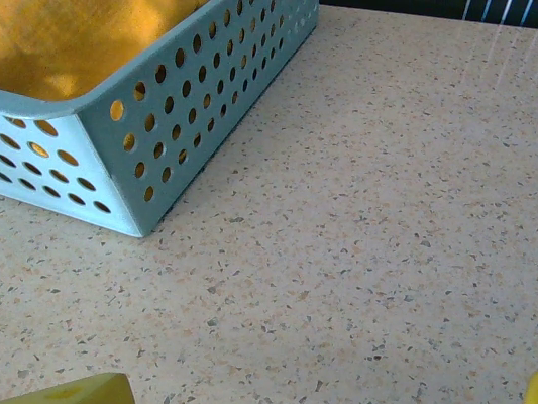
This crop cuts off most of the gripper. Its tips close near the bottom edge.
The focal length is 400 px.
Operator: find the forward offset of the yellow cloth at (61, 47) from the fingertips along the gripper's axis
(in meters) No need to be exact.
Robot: 0.11 meters forward.
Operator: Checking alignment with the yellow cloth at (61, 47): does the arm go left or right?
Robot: From what I can see, left.
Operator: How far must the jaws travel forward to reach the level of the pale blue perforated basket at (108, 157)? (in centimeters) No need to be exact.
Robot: Something like 8 centimeters.
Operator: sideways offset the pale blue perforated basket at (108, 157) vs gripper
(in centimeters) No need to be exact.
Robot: 8 centimeters left, more or less.
